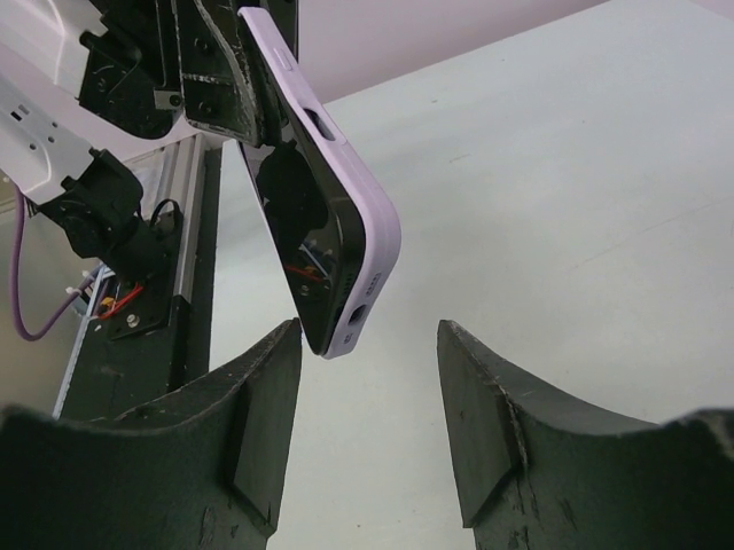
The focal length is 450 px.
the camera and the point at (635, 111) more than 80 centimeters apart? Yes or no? no
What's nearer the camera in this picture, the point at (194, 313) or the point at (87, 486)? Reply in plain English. The point at (87, 486).
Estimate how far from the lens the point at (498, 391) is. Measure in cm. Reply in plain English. Estimated at 8.7 centimeters.
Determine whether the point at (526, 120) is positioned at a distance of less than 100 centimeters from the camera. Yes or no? yes
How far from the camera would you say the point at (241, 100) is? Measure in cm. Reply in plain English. The camera is 18.1 centimeters from the point at (241, 100).
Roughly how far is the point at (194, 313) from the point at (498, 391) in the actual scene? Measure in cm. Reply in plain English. The distance is about 45.9 centimeters.
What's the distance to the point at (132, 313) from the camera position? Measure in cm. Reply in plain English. It's 48.8 centimeters away.
